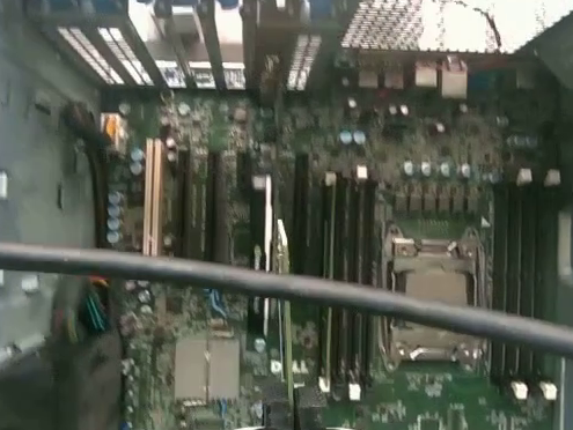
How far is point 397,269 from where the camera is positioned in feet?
1.061

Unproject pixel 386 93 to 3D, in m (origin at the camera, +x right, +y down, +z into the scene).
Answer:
(0.070, -0.086, 0.329)

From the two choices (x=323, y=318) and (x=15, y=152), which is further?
(x=323, y=318)

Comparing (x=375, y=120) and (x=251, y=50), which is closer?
(x=251, y=50)

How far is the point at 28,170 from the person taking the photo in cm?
22.1

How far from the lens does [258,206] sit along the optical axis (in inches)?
10.08

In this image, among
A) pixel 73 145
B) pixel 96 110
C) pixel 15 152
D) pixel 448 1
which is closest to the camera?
pixel 15 152

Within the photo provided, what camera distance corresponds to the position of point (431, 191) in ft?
1.093

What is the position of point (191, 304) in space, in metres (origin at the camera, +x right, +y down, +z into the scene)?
(-0.067, 0.063, 0.318)

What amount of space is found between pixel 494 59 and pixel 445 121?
5.0 centimetres

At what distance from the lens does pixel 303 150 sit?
329 millimetres

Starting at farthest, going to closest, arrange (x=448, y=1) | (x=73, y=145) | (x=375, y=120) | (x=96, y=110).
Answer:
(x=375, y=120)
(x=96, y=110)
(x=73, y=145)
(x=448, y=1)

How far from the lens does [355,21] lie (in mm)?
263

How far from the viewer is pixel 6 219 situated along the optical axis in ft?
0.660

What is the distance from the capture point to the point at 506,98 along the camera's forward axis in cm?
34.1

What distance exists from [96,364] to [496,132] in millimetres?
309

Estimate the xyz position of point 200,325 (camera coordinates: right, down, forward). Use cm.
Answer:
(-6.0, 7.8, 31.8)

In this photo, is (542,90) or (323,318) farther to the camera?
(542,90)

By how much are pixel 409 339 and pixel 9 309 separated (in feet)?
0.813

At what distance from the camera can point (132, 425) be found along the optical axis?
1.022 ft

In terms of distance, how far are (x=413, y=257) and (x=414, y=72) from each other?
0.125 meters

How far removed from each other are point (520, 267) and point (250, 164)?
0.678 feet

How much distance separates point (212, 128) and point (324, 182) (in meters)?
0.088
